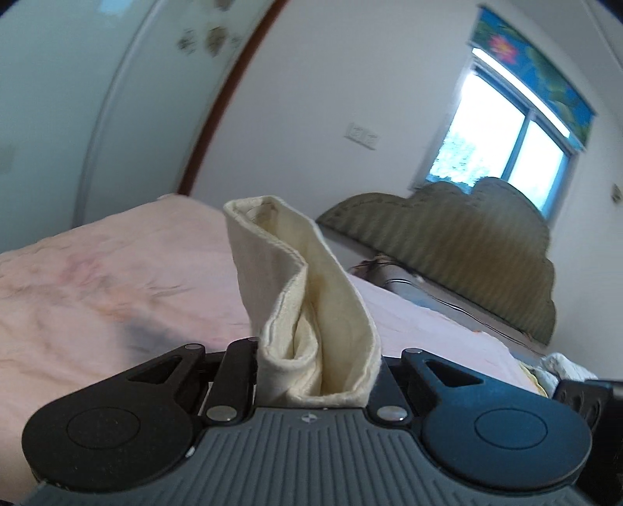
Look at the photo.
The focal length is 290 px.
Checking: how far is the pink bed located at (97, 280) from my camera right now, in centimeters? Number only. 26.9
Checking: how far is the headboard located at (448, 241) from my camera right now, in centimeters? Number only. 144.9
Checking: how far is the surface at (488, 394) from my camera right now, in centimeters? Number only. 6.1
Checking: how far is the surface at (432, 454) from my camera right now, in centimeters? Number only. 4.8
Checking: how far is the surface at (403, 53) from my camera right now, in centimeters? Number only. 119.8
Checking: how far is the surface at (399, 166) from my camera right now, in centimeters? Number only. 139.6
